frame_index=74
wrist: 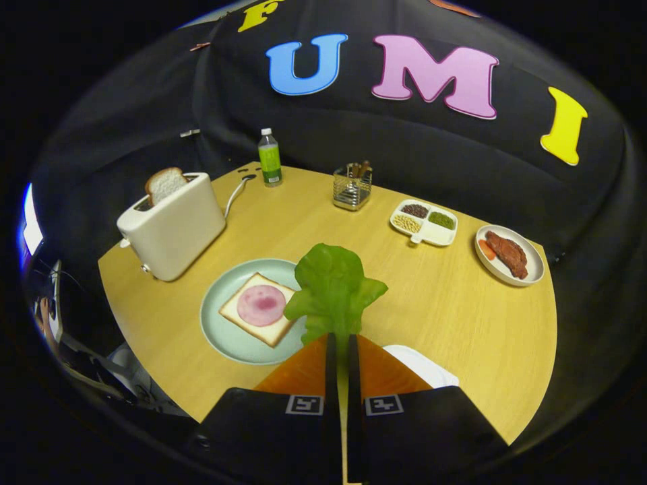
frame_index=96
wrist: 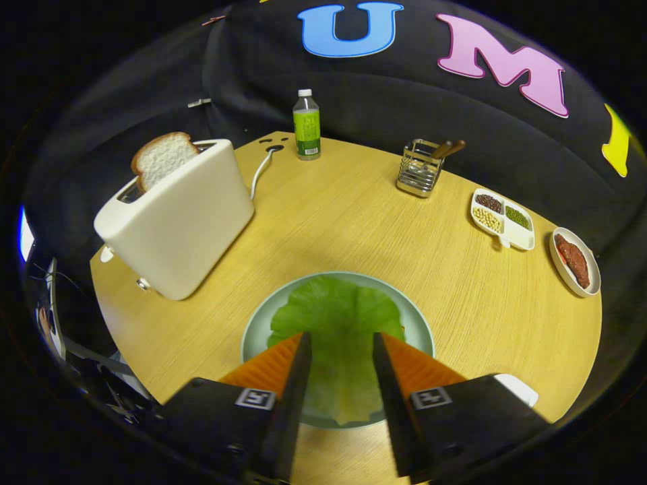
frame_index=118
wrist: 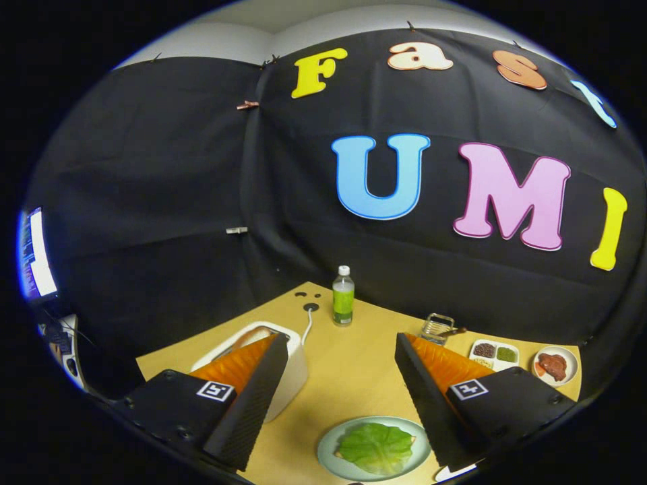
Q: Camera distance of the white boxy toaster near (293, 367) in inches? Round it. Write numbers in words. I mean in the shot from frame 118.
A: Thirteen inches
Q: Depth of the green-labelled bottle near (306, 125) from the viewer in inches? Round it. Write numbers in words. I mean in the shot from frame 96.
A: Seventeen inches
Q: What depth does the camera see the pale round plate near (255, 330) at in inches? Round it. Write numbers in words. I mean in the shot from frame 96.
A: Eight inches
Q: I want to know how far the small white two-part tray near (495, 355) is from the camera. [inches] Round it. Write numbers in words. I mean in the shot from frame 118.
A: Fourteen inches
